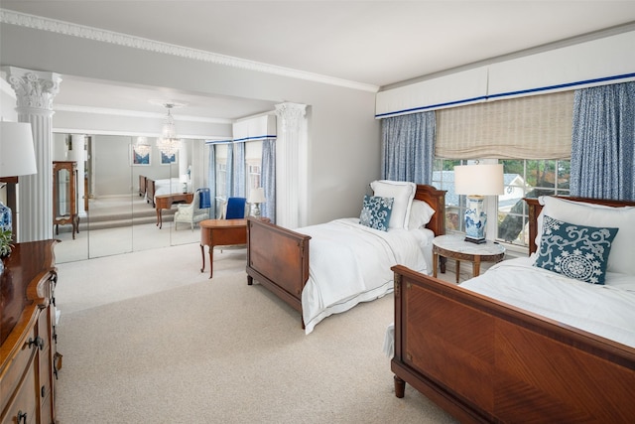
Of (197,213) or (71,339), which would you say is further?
(197,213)

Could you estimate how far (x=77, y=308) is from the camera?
3.46 m

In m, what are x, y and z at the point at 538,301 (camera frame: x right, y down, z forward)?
(1.28, 0.52, 2.06)

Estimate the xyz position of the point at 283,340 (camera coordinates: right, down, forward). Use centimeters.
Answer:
(-27, 103, 284)

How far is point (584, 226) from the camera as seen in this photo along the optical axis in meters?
2.49

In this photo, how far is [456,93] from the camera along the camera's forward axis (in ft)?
13.4

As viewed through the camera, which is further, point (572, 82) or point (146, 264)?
point (146, 264)

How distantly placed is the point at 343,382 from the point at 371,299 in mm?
1336

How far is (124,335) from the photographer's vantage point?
9.55 ft

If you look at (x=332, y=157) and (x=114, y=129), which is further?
(x=114, y=129)

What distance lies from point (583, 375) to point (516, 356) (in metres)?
0.24

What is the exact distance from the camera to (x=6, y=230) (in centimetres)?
183

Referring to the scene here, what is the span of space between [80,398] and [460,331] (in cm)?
222

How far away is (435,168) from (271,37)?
2.60 metres

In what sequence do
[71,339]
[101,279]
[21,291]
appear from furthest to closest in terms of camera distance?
[101,279] > [71,339] > [21,291]

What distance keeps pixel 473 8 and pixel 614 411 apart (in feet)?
8.79

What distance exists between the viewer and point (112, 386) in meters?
2.24

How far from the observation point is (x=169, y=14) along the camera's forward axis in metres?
2.84

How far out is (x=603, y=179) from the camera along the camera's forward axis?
3.06 meters

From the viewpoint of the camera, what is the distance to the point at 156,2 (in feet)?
8.65

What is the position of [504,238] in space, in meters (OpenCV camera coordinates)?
(2.11, 0.30, 3.99)

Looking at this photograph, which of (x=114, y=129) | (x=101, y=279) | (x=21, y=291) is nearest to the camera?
(x=21, y=291)

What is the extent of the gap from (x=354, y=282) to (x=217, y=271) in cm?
210
